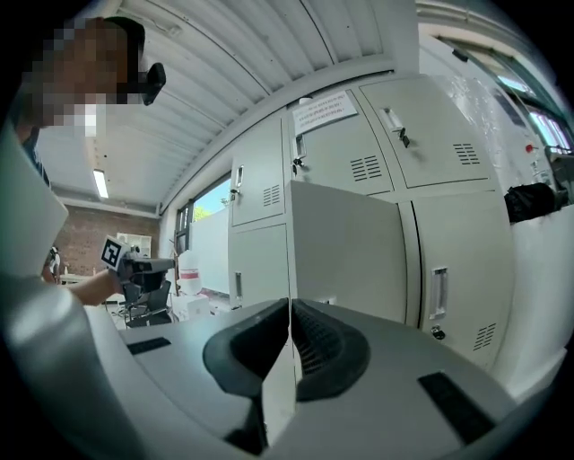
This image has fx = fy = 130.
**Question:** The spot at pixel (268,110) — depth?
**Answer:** 1.17 m

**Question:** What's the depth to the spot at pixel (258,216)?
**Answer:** 0.46 m

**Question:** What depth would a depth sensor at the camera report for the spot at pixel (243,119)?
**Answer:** 1.30 m

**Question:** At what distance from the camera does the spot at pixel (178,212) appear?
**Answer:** 3.12 m

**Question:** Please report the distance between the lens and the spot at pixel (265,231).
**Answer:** 0.44 m

